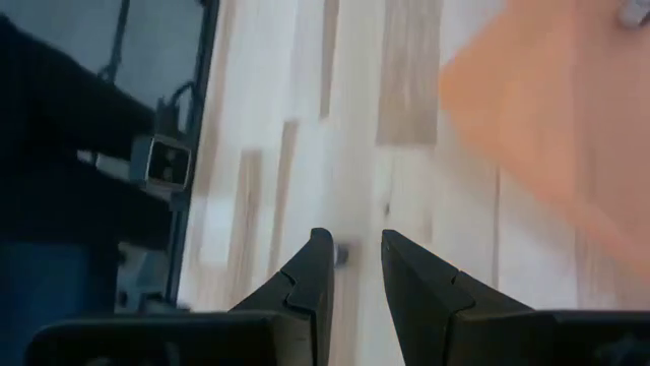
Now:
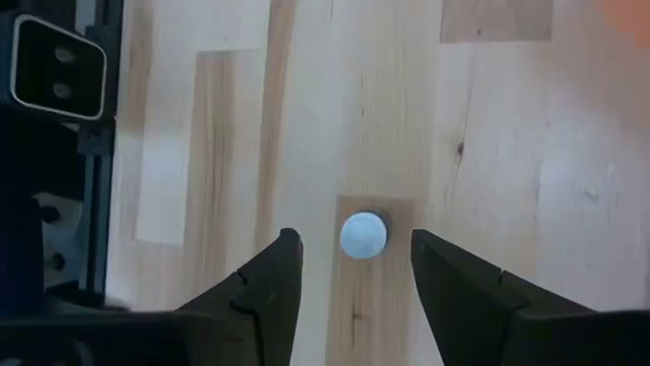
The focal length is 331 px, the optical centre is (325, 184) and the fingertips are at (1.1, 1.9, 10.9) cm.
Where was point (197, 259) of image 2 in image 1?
[234, 276]
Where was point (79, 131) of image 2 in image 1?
[170, 197]
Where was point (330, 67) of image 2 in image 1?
[316, 160]
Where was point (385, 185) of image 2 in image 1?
[344, 229]
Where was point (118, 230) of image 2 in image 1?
[188, 256]
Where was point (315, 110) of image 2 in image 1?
[306, 185]
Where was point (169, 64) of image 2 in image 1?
[225, 156]
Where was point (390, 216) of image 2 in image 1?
[347, 247]
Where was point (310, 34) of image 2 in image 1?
[305, 141]
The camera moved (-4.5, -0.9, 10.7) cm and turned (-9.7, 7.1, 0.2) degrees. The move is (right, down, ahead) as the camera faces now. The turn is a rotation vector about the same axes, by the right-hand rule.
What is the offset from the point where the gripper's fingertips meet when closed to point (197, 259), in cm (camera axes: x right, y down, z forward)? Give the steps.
In image 1: (234, 276)
Lens distortion: small
Without the rotation = (234, 276) rotated by (9.7, -7.1, -0.2) degrees = (192, 221)
Shift in y = 221 - 259 = -38 px
Pixels from centre = 221 - 184 = 37 px
Depth = (focal length · move down - pixels from centre · move ahead) / shift = (331 · (-0.9) - 37 · 10.7) / (-38) = (-297.9 - 395.9) / (-38) = -693.8 / (-38) = 18.3 cm
Right of the camera = (x - centre x) · depth / focal length = (197 - 325) · 18.3 / 331 = -7.1 cm
Down from the camera = (y - centre y) · depth / focal length = (259 - 184) · 18.3 / 331 = 4.1 cm
Offset = (right, down, depth) - fingertips = (-7.1, 4.1, 18.3) - (1.1, 1.9, 10.9) = (-8.2, 2.2, 7.4) cm
Would the fingertips close on that exact spot? no
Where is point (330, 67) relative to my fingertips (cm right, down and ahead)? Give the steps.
In image 1: (316, 160)
Lens distortion: small
Without the rotation = (316, 160) rotated by (9.7, -7.1, -0.2) degrees = (273, 102)
Shift in x = 273 - 330 = -57 px
Pixels from centre = 273 - 325 = -52 px
Depth = (focal length · move right - pixels from centre · move ahead) / shift = (331 · (-4.5) - (-52) · 10.7) / (-57) = (-1489.5 - (-556.4)) / (-57) = -933.1 / (-57) = 16.4 cm
Right of the camera = (x - centre x) · depth / focal length = (330 - 325) · 16.4 / 331 = 0.2 cm
Down from the camera = (y - centre y) · depth / focal length = (67 - 184) · 16.4 / 331 = -5.8 cm
Offset = (right, down, depth) - fingertips = (0.2, -5.8, 16.4) - (1.1, 1.9, 10.9) = (-0.9, -7.7, 5.5) cm
Would the fingertips close on that exact spot? no
